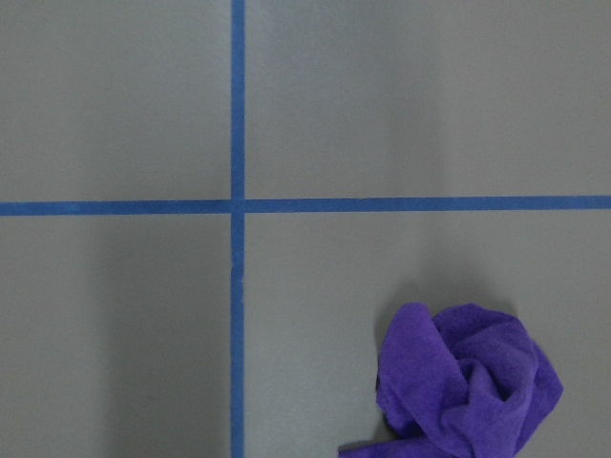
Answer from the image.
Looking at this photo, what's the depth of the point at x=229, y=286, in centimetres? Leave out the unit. 32.0
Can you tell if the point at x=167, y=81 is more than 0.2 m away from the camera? yes
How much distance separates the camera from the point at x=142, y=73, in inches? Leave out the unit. 12.6
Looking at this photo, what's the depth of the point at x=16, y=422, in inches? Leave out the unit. 12.5
